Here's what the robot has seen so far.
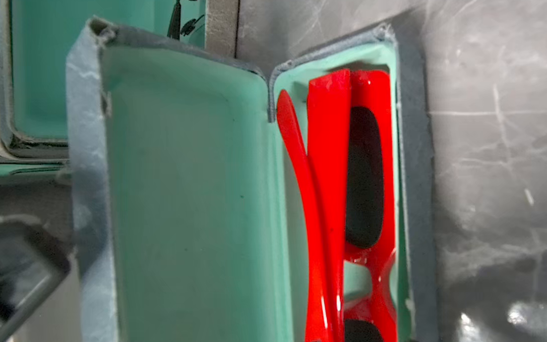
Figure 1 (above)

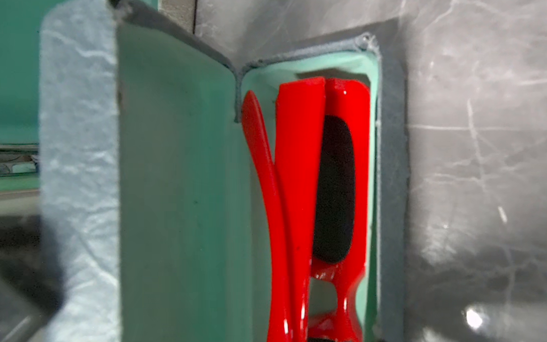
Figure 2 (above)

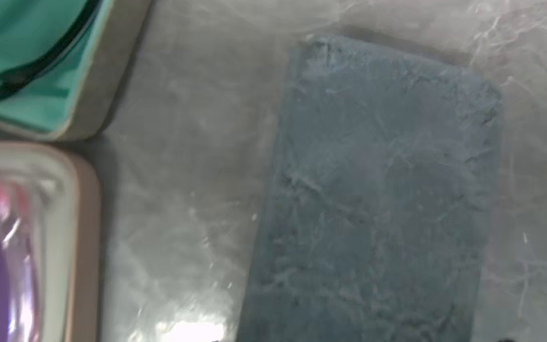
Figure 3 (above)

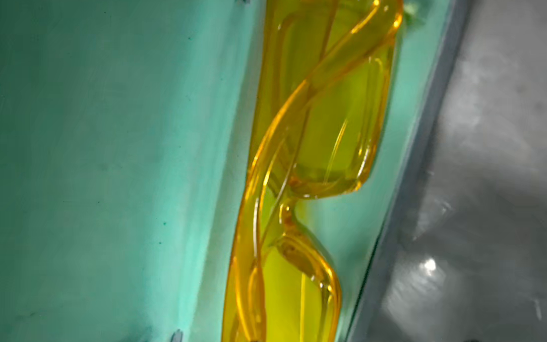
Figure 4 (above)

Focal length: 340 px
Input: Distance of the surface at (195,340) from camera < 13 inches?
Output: yes
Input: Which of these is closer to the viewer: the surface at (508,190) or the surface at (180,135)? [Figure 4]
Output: the surface at (508,190)
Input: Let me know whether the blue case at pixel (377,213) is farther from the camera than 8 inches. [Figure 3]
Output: no
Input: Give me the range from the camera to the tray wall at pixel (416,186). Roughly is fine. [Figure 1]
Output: 4 inches
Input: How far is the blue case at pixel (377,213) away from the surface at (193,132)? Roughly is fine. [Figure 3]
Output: 3 inches
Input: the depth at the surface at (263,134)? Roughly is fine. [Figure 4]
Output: 4 inches
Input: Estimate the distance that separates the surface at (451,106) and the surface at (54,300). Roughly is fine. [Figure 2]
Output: 4 inches
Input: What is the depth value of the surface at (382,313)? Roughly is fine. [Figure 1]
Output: 4 inches
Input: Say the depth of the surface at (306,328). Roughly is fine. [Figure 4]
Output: 4 inches
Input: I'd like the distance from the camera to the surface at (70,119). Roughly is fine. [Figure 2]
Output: 3 inches
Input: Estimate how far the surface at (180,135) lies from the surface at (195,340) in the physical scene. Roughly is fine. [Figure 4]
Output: 3 inches
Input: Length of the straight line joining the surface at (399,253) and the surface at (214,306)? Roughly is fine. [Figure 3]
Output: 3 inches
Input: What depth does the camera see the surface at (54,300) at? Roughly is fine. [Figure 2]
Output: 3 inches
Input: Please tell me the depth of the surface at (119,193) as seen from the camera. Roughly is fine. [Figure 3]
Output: 5 inches
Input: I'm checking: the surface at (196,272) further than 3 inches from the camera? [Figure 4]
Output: yes
